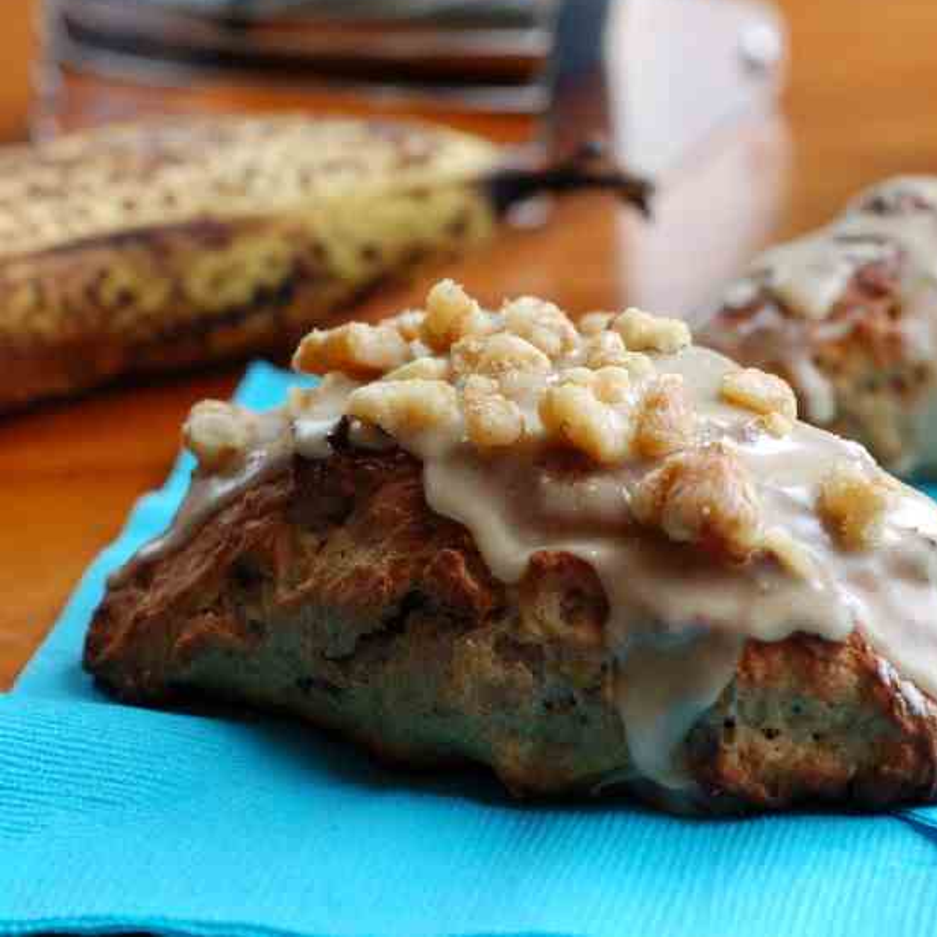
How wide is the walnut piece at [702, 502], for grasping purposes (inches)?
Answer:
0.6
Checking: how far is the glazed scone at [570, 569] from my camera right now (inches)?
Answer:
13.1
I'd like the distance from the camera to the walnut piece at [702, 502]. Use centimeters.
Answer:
32.6
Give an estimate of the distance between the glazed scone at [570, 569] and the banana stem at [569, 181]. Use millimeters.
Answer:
206
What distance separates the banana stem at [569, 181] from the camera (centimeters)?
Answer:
53.1
